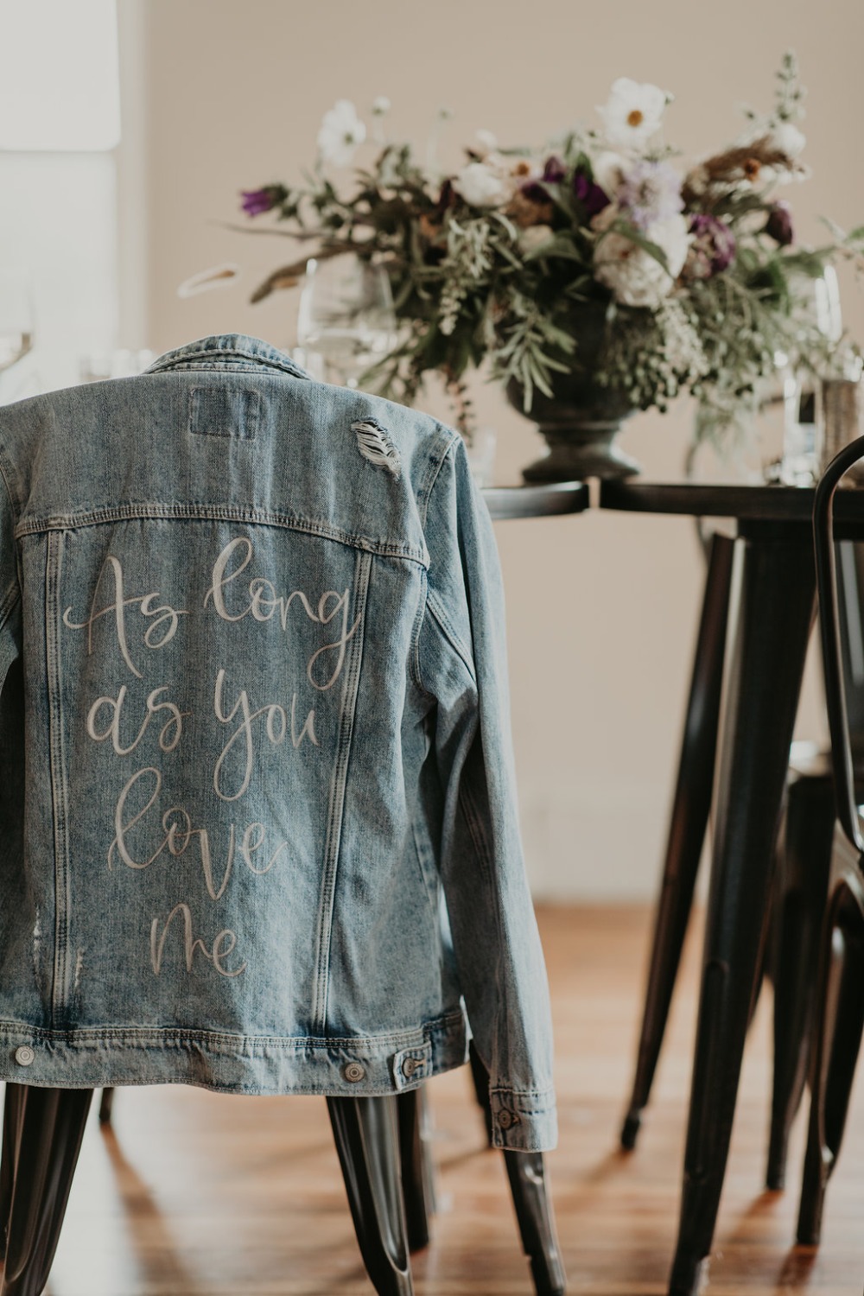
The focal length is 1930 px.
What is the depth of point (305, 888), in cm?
166.7
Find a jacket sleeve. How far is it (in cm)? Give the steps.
Location: (486, 810)
Edge pixels: (449, 447), (522, 1147)
Size in the image = √((522 − 449)² + (1147 − 447)²) = 704 px
Actual size ≈ 63.0 cm
Depth = focal length × actual size / size in the image = 1930 × 63.0 / 704 = 172.7 cm
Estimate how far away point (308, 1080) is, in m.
1.672
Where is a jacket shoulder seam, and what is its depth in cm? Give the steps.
Location: (218, 516)
Edge pixels: (23, 520), (424, 555)
Size in the image = √((424 − 23)² + (555 − 520)²) = 403 px
Actual size ≈ 34.4 cm
Depth = focal length × actual size / size in the image = 1930 × 34.4 / 403 = 164.7 cm
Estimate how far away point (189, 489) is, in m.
1.649
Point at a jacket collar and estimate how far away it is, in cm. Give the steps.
Location: (228, 357)
Edge pixels: (155, 360), (305, 370)
Size in the image = √((305 − 155)² + (370 − 360)²) = 150 px
Actual size ≈ 13.1 cm
Depth = focal length × actual size / size in the image = 1930 × 13.1 / 150 = 168.6 cm
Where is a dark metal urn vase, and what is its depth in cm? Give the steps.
Location: (578, 416)
Edge pixels: (575, 479), (584, 311)
Size in the image = √((584 − 575)² + (479 − 311)²) = 168 px
Actual size ≈ 20.0 cm
Depth = focal length × actual size / size in the image = 1930 × 20.0 / 168 = 229.8 cm
